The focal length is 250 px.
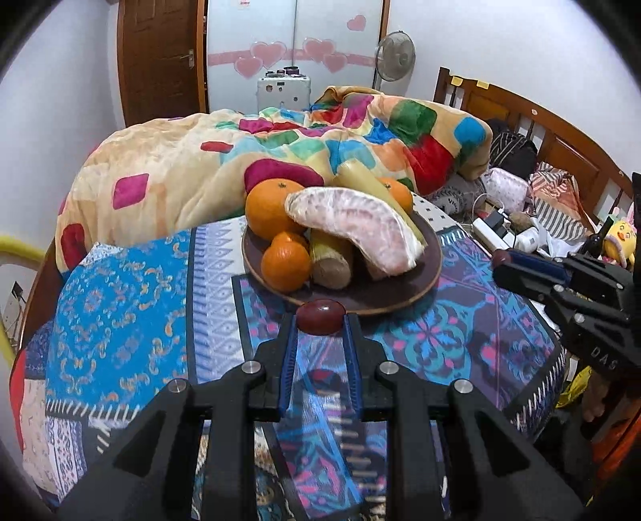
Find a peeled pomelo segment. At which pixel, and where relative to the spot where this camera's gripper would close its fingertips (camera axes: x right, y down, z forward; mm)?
[357, 229], offset (25, -55, 42)

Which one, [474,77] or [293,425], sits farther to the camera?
[474,77]

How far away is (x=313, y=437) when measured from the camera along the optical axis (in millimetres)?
122

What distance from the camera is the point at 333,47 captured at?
146.1 centimetres

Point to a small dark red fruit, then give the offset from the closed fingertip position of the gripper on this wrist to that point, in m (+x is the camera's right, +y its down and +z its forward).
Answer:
(321, 316), offset (0.000, -0.006, -0.009)

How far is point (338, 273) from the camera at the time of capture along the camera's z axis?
0.19 m

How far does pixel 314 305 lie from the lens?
4.90 inches

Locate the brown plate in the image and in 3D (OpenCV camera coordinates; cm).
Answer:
(402, 299), at (6.1, 3.2, 17.9)

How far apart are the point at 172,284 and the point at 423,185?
580 millimetres

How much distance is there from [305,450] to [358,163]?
23.1 centimetres

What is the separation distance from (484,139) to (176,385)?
0.76 meters

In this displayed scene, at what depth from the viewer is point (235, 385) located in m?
0.07

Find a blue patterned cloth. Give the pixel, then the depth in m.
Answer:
(120, 305), 0.181 m

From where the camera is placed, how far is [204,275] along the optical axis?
21.6cm

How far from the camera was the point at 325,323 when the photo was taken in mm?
121

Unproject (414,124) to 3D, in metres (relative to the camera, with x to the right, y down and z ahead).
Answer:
(0.269, -0.386, 0.600)

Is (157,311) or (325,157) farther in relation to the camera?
(325,157)

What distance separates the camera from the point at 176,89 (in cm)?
164.5

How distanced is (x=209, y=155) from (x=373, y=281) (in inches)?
18.32

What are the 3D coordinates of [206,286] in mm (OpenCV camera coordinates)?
(-105, 26, 207)
